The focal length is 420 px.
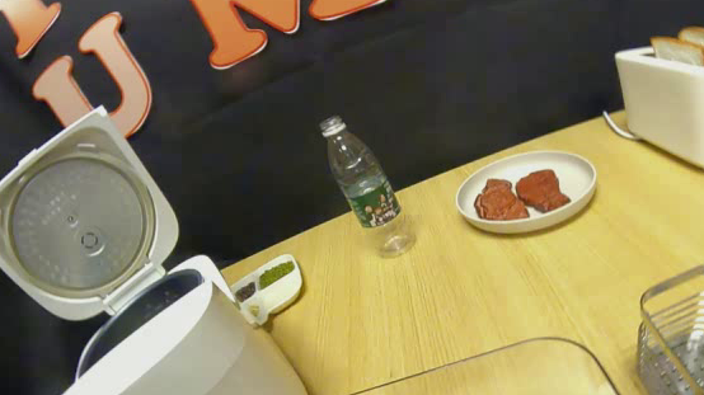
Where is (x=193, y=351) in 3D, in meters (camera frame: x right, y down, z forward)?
(-0.109, 0.111, 0.242)

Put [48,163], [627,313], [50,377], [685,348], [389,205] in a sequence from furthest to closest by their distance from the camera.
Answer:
[50,377], [389,205], [48,163], [627,313], [685,348]

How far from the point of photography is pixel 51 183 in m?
0.395

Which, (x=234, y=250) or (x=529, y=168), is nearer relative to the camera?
(x=529, y=168)

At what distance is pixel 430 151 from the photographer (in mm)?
811

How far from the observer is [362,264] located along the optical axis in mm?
596

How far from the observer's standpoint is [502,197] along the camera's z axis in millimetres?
550

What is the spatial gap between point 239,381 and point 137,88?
0.733 metres

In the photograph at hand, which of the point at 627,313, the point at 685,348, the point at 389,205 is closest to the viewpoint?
the point at 685,348

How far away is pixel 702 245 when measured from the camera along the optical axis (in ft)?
0.983

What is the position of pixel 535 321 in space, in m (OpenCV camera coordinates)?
(0.171, 0.127, 0.336)

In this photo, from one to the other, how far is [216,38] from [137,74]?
0.187 m

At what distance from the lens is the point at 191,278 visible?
46.8cm

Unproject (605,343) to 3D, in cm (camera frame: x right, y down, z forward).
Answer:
(21.0, 12.9, 27.0)

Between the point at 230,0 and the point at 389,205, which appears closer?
the point at 389,205

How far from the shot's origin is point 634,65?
0.451 meters

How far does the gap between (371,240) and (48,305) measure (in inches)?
18.40

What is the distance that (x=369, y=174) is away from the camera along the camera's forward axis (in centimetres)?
54.4

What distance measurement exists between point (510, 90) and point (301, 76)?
0.397m

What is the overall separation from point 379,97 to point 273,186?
0.299m

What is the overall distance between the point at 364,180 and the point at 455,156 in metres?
0.341

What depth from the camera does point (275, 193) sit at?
864mm

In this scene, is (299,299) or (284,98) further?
(284,98)
